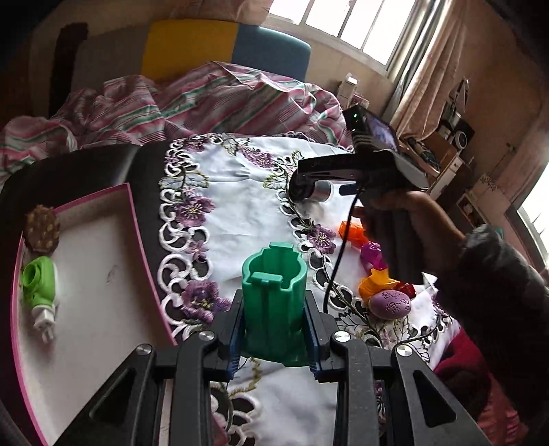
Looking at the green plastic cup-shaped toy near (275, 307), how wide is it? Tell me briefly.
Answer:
It measures about 26 mm.
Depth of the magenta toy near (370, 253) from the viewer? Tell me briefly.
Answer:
293 mm from the camera.
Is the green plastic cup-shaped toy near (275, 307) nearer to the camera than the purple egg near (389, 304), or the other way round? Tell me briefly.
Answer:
That's the green plastic cup-shaped toy.
